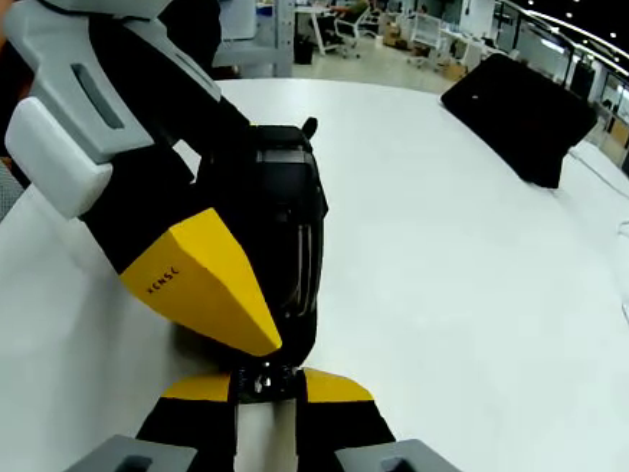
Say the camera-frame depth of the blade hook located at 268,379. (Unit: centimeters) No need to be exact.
11
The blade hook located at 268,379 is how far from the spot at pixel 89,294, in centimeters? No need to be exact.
12
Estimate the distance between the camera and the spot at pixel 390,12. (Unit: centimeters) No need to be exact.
410
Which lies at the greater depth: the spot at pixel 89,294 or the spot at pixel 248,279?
spot at pixel 89,294
